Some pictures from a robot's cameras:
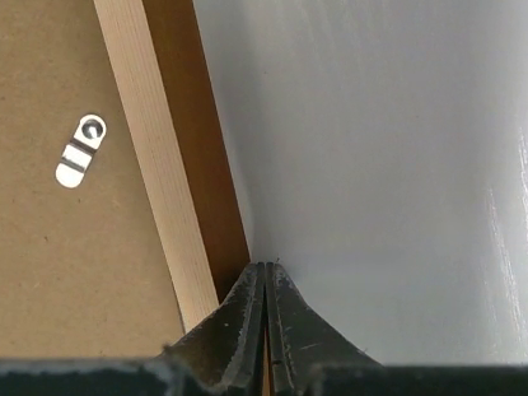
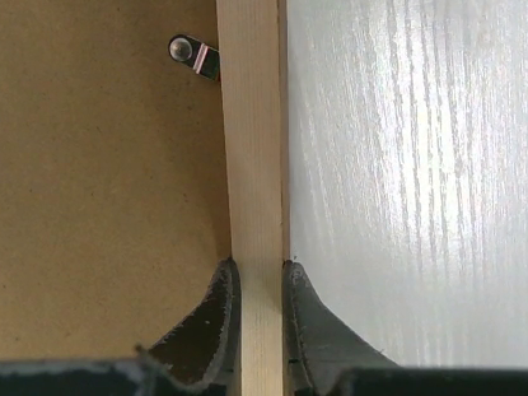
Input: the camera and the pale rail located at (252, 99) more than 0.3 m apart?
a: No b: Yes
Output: a: No
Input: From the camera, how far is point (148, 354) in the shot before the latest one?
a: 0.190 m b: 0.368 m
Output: a: 0.190 m
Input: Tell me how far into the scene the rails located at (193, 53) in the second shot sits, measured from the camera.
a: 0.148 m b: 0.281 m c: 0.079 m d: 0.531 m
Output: a: 0.148 m
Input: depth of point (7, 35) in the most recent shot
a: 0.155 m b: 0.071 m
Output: a: 0.155 m
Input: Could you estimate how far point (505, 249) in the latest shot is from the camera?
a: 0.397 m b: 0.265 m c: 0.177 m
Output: c: 0.177 m
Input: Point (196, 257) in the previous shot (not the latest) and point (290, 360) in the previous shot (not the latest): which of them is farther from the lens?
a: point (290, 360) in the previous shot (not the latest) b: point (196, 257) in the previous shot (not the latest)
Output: b: point (196, 257) in the previous shot (not the latest)
